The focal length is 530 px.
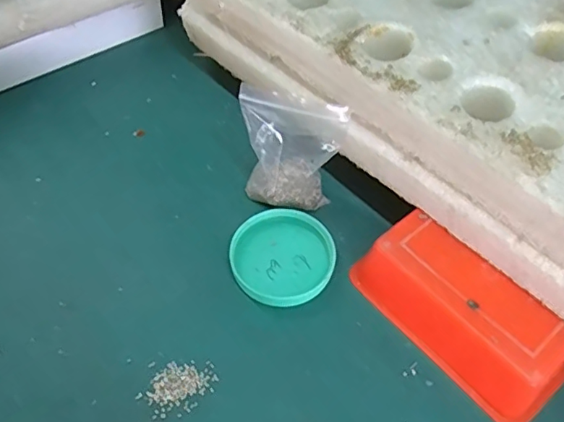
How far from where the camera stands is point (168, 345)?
12.32 inches

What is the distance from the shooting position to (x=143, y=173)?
39.9 centimetres

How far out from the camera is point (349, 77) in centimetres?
31.4

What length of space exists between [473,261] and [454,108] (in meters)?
0.089

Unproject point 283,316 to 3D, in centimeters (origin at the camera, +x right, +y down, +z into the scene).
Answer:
(0.1, 6.6, 32.7)

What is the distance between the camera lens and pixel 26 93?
0.445 metres

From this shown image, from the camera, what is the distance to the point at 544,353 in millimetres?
271

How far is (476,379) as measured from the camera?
0.287 meters

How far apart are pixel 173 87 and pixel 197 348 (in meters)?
0.237

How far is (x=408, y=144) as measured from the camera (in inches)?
12.21

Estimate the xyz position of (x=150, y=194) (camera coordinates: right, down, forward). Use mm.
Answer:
(-97, -12, 386)

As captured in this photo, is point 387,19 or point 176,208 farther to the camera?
point 176,208

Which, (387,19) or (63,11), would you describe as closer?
(387,19)

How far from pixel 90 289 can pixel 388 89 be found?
0.221m

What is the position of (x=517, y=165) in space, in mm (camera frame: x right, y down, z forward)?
(116, -23, 261)

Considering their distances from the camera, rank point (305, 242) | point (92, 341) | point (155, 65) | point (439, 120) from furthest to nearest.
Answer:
point (155, 65) > point (305, 242) > point (92, 341) > point (439, 120)

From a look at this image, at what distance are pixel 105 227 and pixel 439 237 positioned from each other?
22.5 centimetres

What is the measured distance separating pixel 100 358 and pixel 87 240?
0.290 feet

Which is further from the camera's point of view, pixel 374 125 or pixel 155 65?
pixel 155 65

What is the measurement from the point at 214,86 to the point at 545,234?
0.953ft

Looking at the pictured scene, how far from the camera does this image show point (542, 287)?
0.280 m

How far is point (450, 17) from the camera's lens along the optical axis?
0.326 metres

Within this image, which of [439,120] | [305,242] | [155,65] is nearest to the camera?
[439,120]
